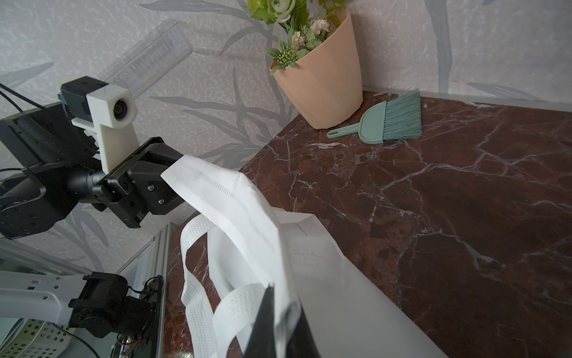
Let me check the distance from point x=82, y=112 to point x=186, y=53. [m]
0.461 meters

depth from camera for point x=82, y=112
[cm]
18.8 centimeters

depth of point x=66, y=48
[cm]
46.7 centimeters

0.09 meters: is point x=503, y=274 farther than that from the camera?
yep

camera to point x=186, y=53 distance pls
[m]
0.556 meters

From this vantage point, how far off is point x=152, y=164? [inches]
8.9 inches

